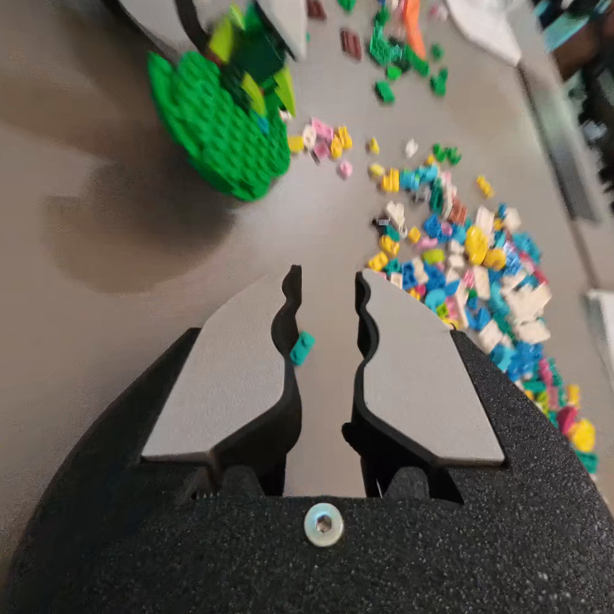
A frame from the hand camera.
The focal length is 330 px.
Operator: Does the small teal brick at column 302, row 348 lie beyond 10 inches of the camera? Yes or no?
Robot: No.
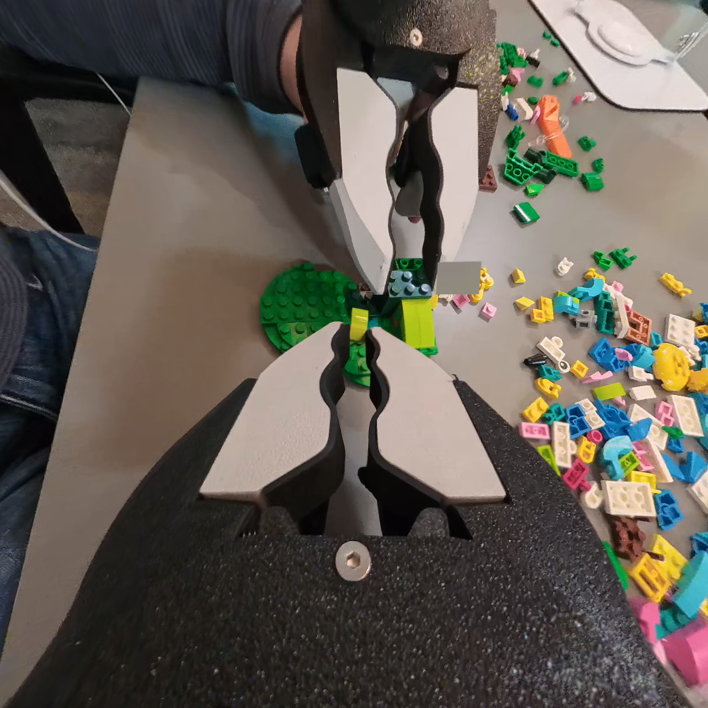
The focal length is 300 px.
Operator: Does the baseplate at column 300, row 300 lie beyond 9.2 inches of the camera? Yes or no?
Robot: No.
